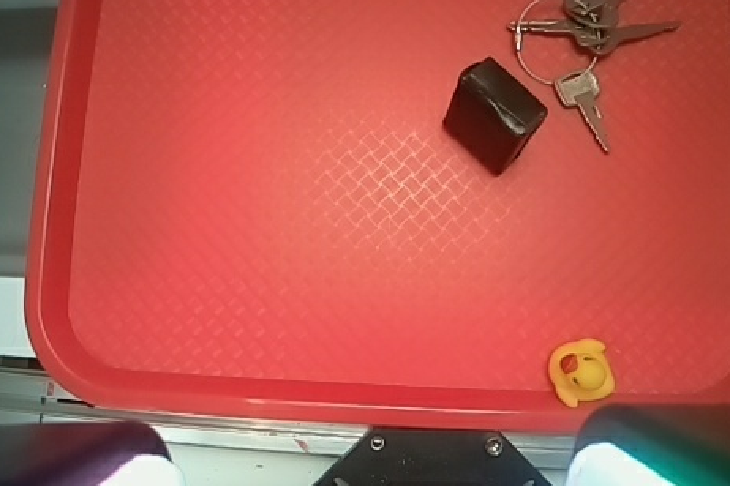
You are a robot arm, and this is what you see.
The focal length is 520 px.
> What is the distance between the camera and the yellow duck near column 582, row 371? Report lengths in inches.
That's 11 in.
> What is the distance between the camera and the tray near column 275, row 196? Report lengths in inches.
That's 12 in.
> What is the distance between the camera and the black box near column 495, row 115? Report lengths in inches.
That's 10 in.
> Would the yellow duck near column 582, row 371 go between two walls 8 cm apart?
yes
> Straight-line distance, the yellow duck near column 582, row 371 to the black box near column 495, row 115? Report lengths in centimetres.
About 15 cm apart.
